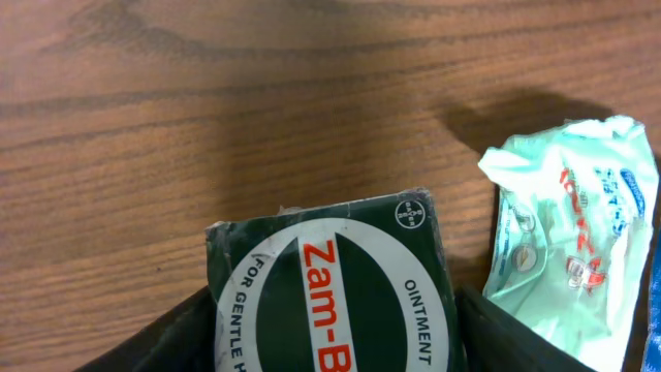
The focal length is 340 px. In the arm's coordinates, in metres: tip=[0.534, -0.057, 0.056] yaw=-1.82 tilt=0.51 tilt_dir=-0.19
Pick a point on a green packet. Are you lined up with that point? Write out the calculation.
Green packet: at (332, 288)
Where the gripper would land: (329, 305)
Offset right in the image ≈ 0.002 m
Offset up in the image ≈ 0.010 m
Image right, in the arm's axes = (cos(yaw), sin(yaw)) = (cos(-1.82), sin(-1.82)) = (-0.247, -0.969)
Image up, in the arm's axes = (-sin(yaw), cos(yaw)) = (0.969, -0.247)
Move = offset right * image right + offset up * image up = 0.002 * (-0.247, -0.969) + 0.010 * (0.969, -0.247) = (0.009, -0.004) m
New position = tip + move = (0.534, -0.057) + (0.009, -0.004) = (0.543, -0.061) m
Length of the move = sqrt(0.009^2 + (-0.004)^2) = 0.010 m
Lined up (within 0.02 m)? 0.010 < 0.02, so yes
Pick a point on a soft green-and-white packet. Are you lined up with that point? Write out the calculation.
Soft green-and-white packet: at (574, 175)
Where the gripper would land: (329, 305)
Offset right in the image ≈ 0.084 m
Offset up in the image ≈ 0.040 m
Image right, in the arm's axes = (cos(yaw), sin(yaw)) = (cos(-1.82), sin(-1.82)) = (-0.247, -0.969)
Image up, in the arm's axes = (-sin(yaw), cos(yaw)) = (0.969, -0.247)
Move = offset right * image right + offset up * image up = 0.084 * (-0.247, -0.969) + 0.040 * (0.969, -0.247) = (0.018, -0.091) m
New position = tip + move = (0.534, -0.057) + (0.018, -0.091) = (0.552, -0.148) m
Length of the move = sqrt(0.018^2 + (-0.091)^2) = 0.093 m
Lined up (within 0.02 m)? 0.093 >= 0.02, so no
